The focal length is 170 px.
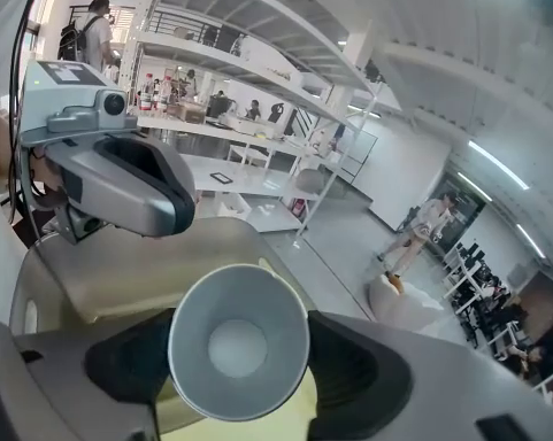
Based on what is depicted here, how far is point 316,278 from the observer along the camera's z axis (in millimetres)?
1951

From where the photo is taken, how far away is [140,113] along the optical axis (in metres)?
0.691

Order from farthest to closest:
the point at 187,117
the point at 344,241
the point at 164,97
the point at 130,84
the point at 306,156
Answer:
the point at 344,241 > the point at 306,156 > the point at 187,117 > the point at 164,97 > the point at 130,84

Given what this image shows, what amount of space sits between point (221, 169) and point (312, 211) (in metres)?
1.281

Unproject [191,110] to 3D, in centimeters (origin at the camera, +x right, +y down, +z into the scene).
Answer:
(-46.6, -64.9, 83.2)

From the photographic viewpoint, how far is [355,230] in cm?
368.2

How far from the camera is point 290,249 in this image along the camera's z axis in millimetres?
2149

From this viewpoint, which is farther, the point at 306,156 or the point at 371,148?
the point at 371,148

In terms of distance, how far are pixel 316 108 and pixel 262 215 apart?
1.361 metres

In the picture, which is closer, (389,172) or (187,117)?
(187,117)

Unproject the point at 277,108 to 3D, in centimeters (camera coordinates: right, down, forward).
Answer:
(7.2, -179.2, 254.2)

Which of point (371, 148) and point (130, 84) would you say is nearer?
point (130, 84)

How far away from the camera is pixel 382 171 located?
16.909 feet

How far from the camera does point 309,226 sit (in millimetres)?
2837

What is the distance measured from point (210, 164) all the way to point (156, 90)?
0.866 metres

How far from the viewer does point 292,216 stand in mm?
2540

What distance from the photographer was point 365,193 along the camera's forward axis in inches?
221.47

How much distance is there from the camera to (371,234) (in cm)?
395.5

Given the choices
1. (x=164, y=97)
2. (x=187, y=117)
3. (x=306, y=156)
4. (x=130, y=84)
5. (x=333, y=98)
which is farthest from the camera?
(x=333, y=98)

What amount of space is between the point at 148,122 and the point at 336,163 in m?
1.779

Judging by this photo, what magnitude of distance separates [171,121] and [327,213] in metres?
3.321

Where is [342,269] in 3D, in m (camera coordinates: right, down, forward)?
(0.914, 0.659, 2.325)

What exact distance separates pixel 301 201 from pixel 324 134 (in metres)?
1.041
